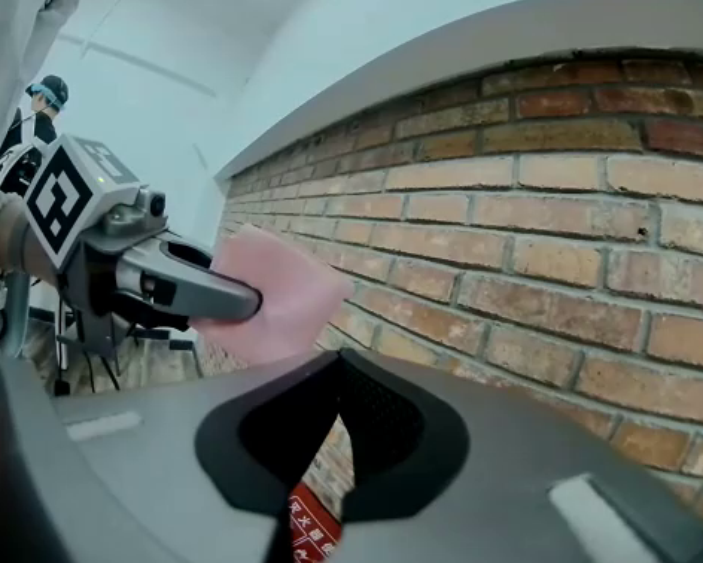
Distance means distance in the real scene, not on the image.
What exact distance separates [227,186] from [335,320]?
1.628 metres

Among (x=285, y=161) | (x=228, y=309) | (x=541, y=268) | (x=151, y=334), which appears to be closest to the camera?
(x=228, y=309)

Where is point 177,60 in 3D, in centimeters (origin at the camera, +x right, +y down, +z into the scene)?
(-142.8, -174.1, 99.1)

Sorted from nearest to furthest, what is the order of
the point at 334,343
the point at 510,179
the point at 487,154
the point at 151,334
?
the point at 510,179 → the point at 487,154 → the point at 334,343 → the point at 151,334

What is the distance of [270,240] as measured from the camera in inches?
6.30

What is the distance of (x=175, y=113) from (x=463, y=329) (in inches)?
86.46

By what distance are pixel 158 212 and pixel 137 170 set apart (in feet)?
6.058

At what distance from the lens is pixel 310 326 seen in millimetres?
174

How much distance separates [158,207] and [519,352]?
0.412 m

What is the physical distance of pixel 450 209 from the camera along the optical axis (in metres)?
0.327

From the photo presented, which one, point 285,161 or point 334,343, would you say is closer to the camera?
point 334,343

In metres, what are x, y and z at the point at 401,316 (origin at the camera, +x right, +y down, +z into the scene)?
(0.083, 0.059, 0.373)

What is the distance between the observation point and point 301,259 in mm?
164

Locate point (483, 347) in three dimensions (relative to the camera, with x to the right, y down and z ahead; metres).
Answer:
(0.174, 0.092, 0.277)

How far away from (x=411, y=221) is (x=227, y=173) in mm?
1434

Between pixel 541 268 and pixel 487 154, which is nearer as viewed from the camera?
pixel 541 268

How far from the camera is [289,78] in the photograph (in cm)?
56.9

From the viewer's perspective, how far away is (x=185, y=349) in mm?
1604

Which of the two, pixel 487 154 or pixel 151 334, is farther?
pixel 151 334

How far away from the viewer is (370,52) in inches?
11.05

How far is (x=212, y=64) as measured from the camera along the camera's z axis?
117.1cm

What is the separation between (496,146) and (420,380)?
361 mm

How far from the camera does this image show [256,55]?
4.446 ft
